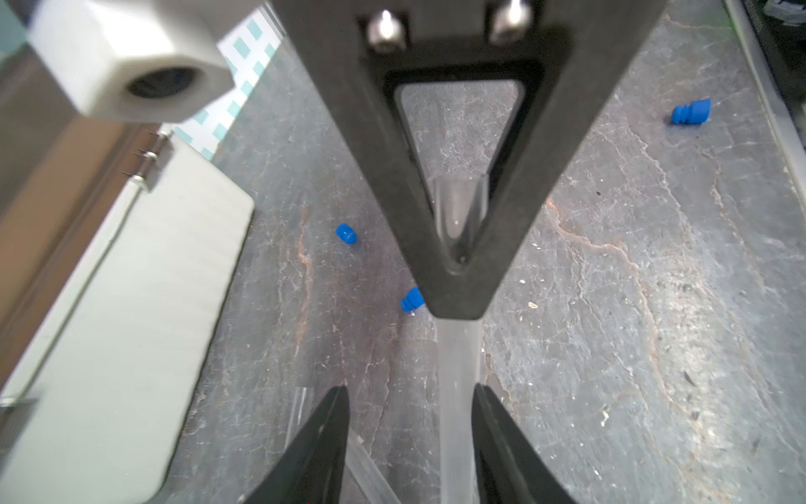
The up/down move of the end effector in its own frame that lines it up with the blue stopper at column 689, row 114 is 0.073 m up.
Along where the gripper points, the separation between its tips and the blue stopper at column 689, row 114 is 0.188 m.
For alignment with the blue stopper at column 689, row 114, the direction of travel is right.
